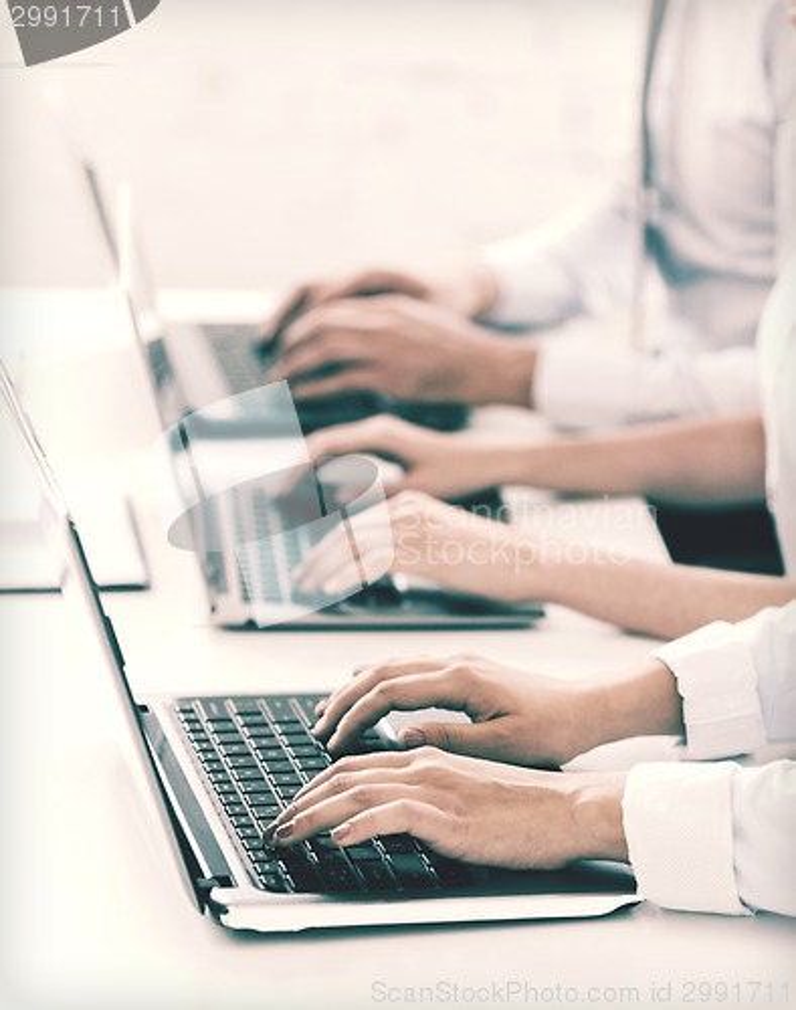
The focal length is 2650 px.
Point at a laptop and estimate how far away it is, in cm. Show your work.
Location: (253, 510)
Edge pixels: (83, 162), (390, 627)
Span in the image = sqrt((390 - 83)^2 + (627 - 162)^2) = 557 px
Real span ≈ 37.1 cm
Depth = focal length * real span / span in the image = 2650 * 37.1 / 557 = 176.5 cm
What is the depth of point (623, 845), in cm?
140.1
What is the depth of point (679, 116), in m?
2.150
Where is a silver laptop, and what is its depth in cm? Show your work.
Location: (231, 356)
Edge pixels: (85, 174), (453, 429)
Span in the image = sqrt((453 - 85)^2 + (429 - 174)^2) = 448 px
Real span ≈ 35.9 cm
Depth = focal length * real span / span in the image = 2650 * 35.9 / 448 = 212.4 cm
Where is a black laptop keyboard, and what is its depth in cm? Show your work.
Location: (271, 778)
Edge pixels: (180, 699), (423, 891)
Span in the image = sqrt((423 - 180)^2 + (891 - 699)^2) = 310 px
Real span ≈ 16.9 cm
Depth = focal length * real span / span in the image = 2650 * 16.9 / 310 = 144.5 cm
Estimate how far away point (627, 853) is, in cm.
140.1
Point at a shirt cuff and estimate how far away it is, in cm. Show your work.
Location: (683, 835)
Edge pixels: (665, 764), (702, 910)
Span in the image = sqrt((702 - 665)^2 + (910 - 764)^2) = 151 px
Real span ≈ 7.9 cm
Depth = focal length * real span / span in the image = 2650 * 7.9 / 151 = 138.6 cm
